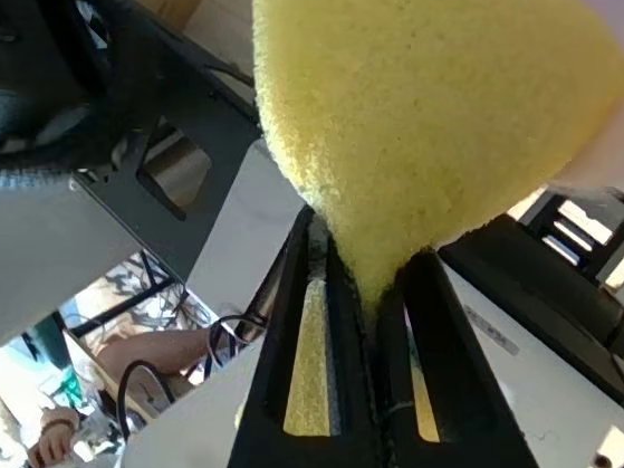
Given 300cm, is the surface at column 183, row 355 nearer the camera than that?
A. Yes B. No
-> A
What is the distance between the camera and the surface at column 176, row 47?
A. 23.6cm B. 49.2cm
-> B
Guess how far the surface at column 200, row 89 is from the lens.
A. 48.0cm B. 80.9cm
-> A
